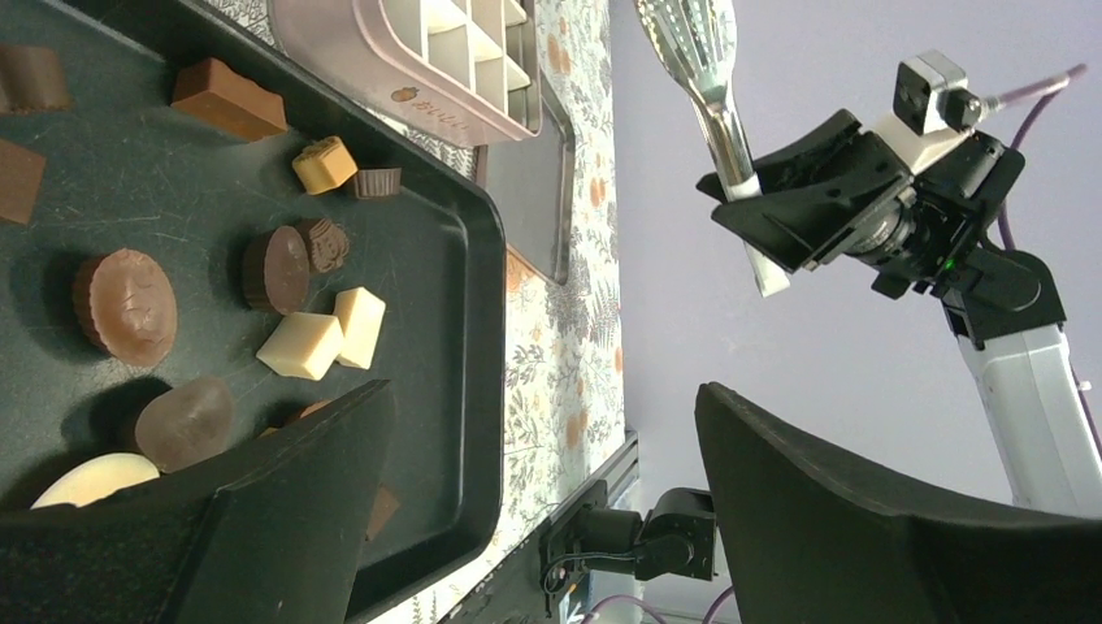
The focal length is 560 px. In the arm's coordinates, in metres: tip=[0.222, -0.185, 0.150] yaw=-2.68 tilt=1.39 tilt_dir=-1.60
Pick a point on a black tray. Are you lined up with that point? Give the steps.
Black tray: at (159, 187)
Going straight down, the gripper lands at: (211, 393)
Offset right in the image ≈ -0.017 m
Offset up in the image ≈ 0.072 m
Image right, in the arm's axes = (cos(yaw), sin(yaw)) = (cos(-2.68), sin(-2.68)) = (-0.895, -0.445)
Image up, in the arm's axes = (-sin(yaw), cos(yaw)) = (0.445, -0.895)
Move = offset right × image right + offset up × image up = -0.017 × (-0.895, -0.445) + 0.072 × (0.445, -0.895) = (0.047, -0.057) m
New position = tip + move = (0.222, -0.185) + (0.047, -0.057) = (0.269, -0.242) m
Length of the move = √(0.047² + (-0.057)²) = 0.074 m
Lined up (within 0.02 m)? 0.074 ≥ 0.02, so no
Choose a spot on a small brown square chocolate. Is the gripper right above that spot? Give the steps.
Small brown square chocolate: at (21, 163)
Going straight down, the gripper lands at: (211, 393)
Offset right in the image ≈ -0.063 m
Offset up in the image ≈ 0.058 m
Image right, in the arm's axes = (cos(yaw), sin(yaw)) = (cos(-2.68), sin(-2.68)) = (-0.895, -0.445)
Image up, in the arm's axes = (-sin(yaw), cos(yaw)) = (0.445, -0.895)
Move = offset right × image right + offset up × image up = -0.063 × (-0.895, -0.445) + 0.058 × (0.445, -0.895) = (0.082, -0.024) m
New position = tip + move = (0.222, -0.185) + (0.082, -0.024) = (0.304, -0.209) m
Length of the move = √(0.082² + (-0.024)²) = 0.085 m
Lined up (within 0.02 m)? 0.085 ≥ 0.02, so no
